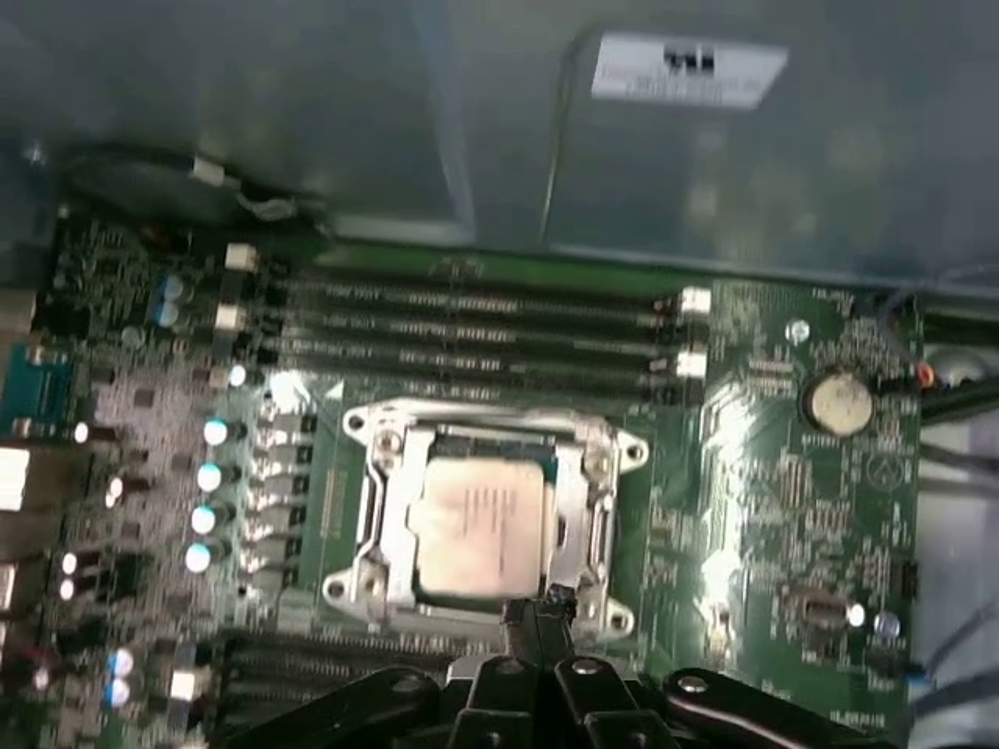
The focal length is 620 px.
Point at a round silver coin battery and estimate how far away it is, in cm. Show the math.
Location: (839, 400)
Edges: (818, 382), (863, 427)
Apparent size = √((863 - 818)² + (427 - 382)²) = 64 px
Real size ≈ 2.1 cm
Depth = focal length · real size / apparent size = 620 · 2.1 / 64 = 20.3 cm
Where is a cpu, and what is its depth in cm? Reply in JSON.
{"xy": [486, 523], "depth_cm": 20.0}
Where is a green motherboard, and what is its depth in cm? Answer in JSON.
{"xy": [765, 517], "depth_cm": 20.7}
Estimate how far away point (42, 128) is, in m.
0.154
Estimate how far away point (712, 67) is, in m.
0.104
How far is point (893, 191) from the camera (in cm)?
14.1
